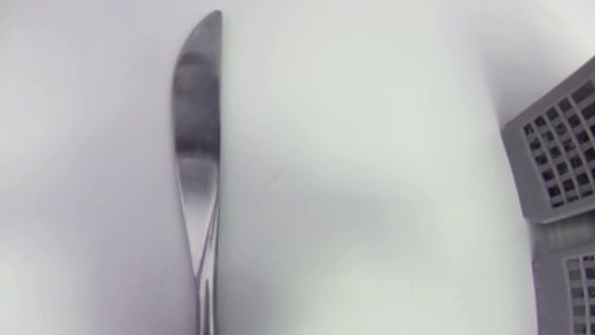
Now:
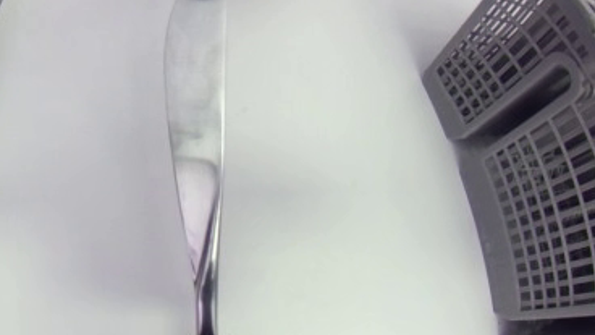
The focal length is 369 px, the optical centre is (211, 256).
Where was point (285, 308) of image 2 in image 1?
out of view
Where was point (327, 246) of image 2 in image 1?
out of view
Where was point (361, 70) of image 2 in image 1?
[431, 117]
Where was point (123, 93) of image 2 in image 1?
[110, 142]
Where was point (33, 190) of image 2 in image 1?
out of view
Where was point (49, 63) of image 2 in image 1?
[22, 94]
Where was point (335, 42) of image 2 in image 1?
[400, 75]
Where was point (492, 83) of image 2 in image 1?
out of view
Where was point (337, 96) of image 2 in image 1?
[399, 157]
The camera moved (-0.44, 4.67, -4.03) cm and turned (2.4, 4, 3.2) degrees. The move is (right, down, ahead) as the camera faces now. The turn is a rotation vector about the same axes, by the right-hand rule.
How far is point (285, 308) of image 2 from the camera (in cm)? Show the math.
In image 1: out of view, so can't triangulate
Estimated depth ≈ 15.0 cm
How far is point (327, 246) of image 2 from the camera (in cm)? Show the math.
In image 1: out of view, so can't triangulate
Estimated depth ≈ 15.5 cm
